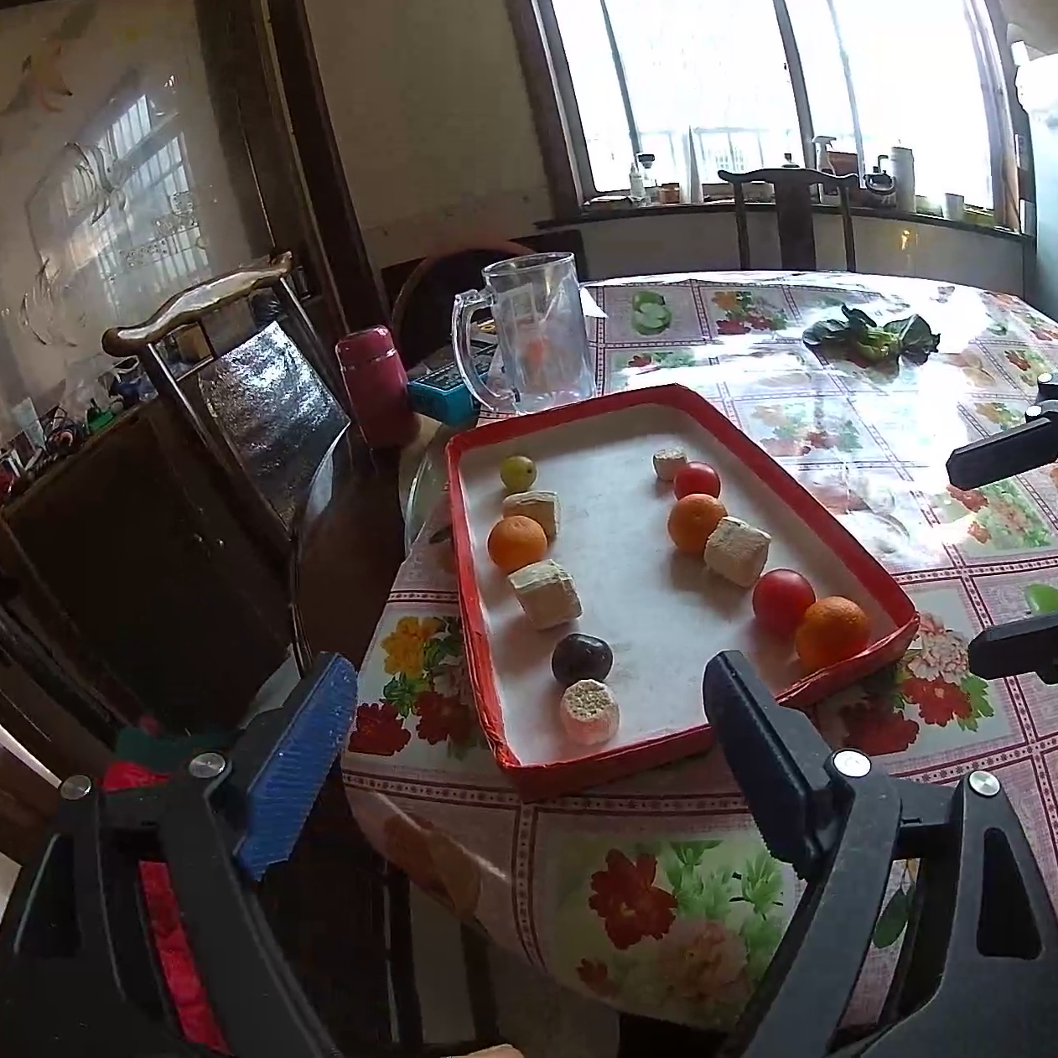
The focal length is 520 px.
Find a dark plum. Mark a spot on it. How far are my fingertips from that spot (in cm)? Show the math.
Where the fingertips would meet: at (527, 653), depth: about 13.1 cm
Dark plum: at (582, 657), depth: about 22.6 cm
Ahead = object depth - fingertip depth = 22.6 - 13.1 = 9.5 cm
Right of the fingertips: about 2.5 cm
Down from the fingertips: about 2.8 cm
Total distance = sqrt(ahead^2 + right^2 + down^2) = sqrt(9.5^2 + 2.5^2 + 2.8^2) = 10.2 cm
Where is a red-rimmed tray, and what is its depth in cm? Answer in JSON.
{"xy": [470, 572], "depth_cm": 29.7}
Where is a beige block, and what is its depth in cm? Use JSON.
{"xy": [736, 549], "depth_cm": 25.9}
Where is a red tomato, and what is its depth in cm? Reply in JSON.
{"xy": [782, 602], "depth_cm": 22.2}
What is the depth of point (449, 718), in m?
0.24
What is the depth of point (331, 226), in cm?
154.7
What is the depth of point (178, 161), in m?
1.01
